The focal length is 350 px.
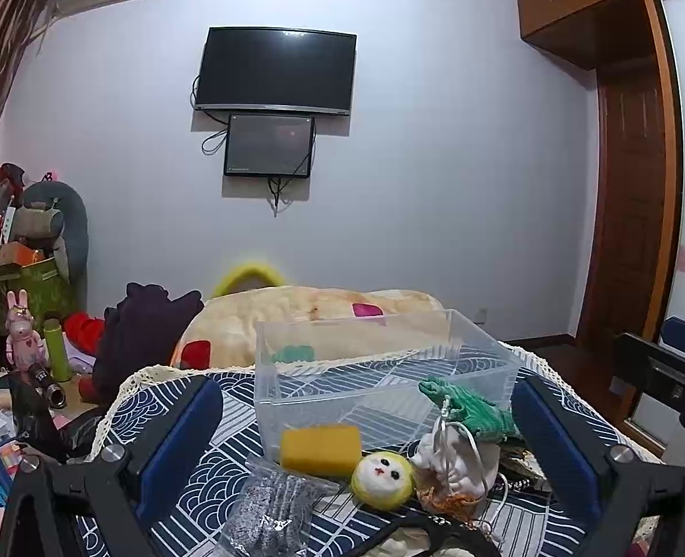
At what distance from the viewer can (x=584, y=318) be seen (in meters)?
2.018

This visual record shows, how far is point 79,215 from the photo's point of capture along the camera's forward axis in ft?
4.343

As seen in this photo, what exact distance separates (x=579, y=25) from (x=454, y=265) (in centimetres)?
164.6

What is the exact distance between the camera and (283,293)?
94.2 centimetres

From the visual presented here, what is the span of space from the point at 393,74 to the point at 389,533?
6.031 ft

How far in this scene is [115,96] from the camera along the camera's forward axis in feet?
4.259

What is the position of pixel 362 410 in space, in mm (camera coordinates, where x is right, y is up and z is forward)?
(15, -108, 274)

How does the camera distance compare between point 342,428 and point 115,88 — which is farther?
point 115,88

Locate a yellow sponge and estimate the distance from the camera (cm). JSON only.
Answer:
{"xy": [320, 447], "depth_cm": 25.1}

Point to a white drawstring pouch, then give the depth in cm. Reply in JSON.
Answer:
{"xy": [459, 467], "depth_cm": 20.9}

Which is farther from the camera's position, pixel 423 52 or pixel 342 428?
pixel 423 52

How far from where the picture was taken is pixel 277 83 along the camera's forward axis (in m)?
1.404

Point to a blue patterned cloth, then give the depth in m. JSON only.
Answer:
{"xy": [209, 481], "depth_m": 0.252}

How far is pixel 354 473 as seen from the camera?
238 millimetres

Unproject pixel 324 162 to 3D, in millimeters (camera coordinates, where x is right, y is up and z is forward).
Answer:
(-90, 551, 1600)

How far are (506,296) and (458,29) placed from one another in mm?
1640

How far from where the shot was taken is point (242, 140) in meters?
1.435

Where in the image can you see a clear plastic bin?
[385,368]

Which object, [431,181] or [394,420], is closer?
[394,420]

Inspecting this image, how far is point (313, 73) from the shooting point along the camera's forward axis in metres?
1.422

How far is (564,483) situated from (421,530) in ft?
0.529

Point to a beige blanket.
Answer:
[311, 316]
